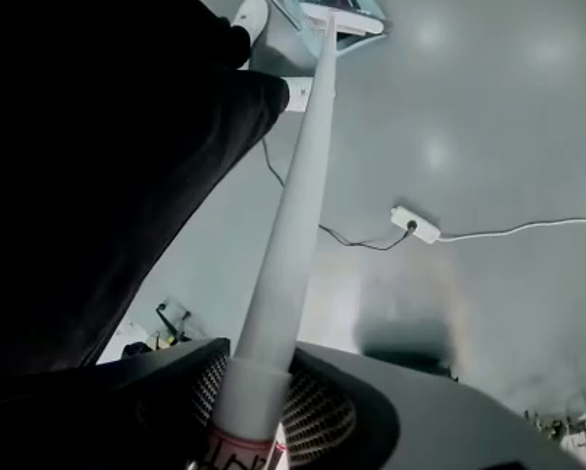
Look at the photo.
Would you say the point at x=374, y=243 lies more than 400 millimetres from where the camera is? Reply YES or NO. YES
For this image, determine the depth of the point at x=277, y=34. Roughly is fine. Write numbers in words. five hundred sixty millimetres
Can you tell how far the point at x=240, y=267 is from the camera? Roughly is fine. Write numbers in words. one thousand one hundred forty-one millimetres
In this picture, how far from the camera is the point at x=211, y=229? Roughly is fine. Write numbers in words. one thousand sixty-nine millimetres
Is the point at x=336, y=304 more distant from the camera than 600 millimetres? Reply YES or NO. YES
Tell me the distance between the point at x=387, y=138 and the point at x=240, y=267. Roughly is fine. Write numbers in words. eight hundred eighty-nine millimetres
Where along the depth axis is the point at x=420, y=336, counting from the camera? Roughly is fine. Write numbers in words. one thousand fifty-one millimetres
